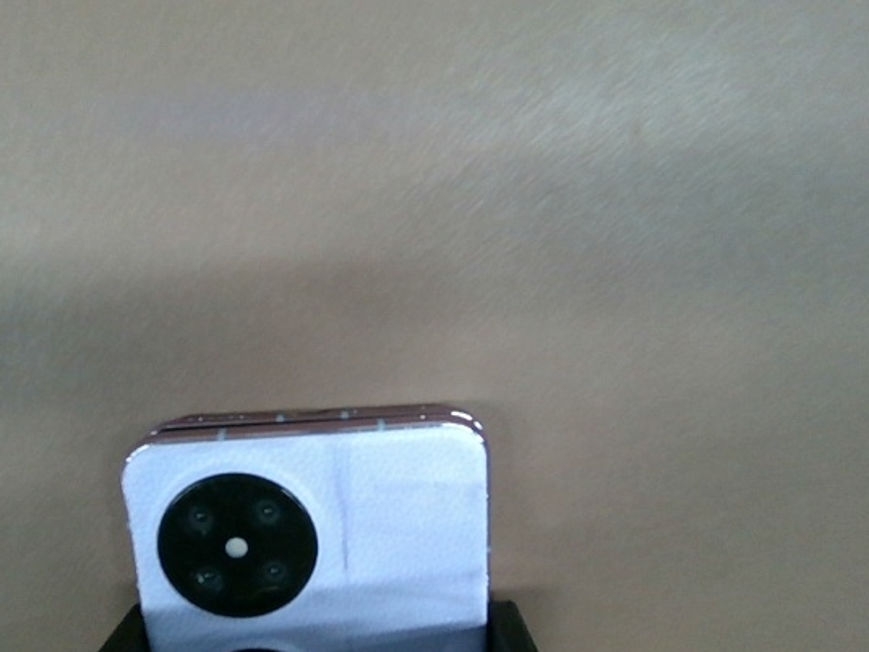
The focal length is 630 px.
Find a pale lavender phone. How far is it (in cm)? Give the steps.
Pixel: (315, 552)
Edge pixels: (141, 601), (486, 586)
Size in pixels = sqrt((486 - 141)**2 + (601 - 586)**2) = 345 px
Actual size ~ 6.9 cm
Depth = focal length * actual size / size in pixels = 630 * 6.9 / 345 = 12.6 cm
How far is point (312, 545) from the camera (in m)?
0.122
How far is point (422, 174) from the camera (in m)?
0.122
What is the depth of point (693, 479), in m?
0.140
